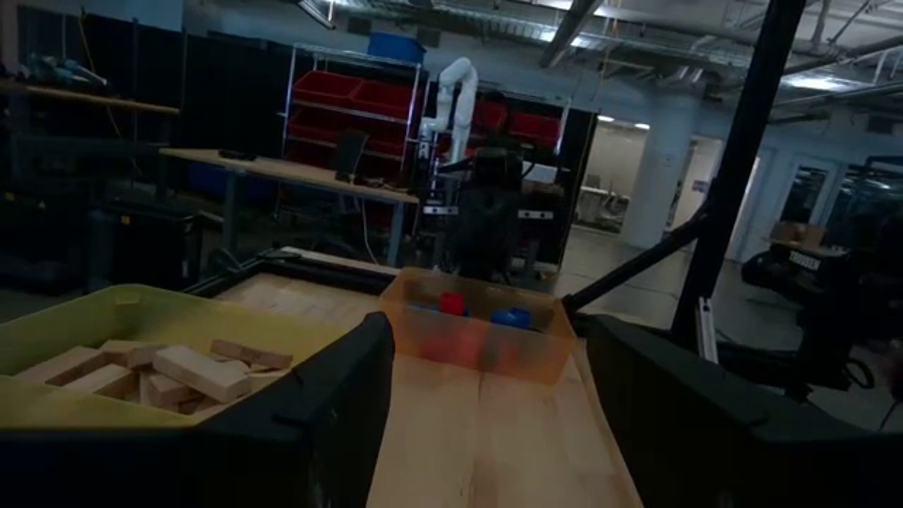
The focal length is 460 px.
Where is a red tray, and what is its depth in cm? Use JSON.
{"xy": [328, 89], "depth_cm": 403.3}
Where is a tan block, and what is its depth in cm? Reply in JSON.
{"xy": [251, 354], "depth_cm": 45.8}
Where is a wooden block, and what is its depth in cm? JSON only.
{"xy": [71, 366], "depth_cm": 38.4}
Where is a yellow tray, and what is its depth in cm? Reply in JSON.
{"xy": [130, 312], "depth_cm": 47.6}
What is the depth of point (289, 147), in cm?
391.9
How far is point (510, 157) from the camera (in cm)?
61.4
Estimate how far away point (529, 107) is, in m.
4.397
